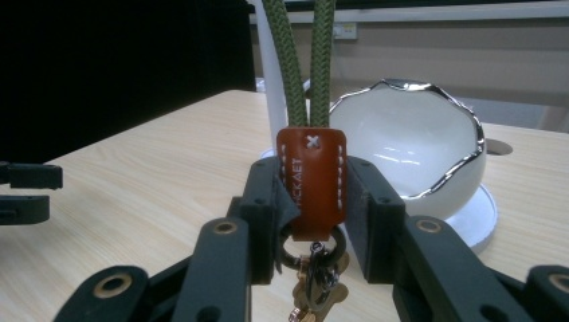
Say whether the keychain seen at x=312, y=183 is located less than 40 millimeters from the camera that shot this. Nope.
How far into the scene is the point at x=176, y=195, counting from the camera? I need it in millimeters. Approximately 339 millimeters.
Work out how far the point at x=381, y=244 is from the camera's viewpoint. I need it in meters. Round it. Approximately 0.07 meters.
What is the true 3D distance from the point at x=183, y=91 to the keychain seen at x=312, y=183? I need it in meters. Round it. Approximately 1.21 meters.
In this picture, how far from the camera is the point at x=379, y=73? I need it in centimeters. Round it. Approximately 160 centimeters.
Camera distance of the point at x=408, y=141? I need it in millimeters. Approximately 277 millimeters.
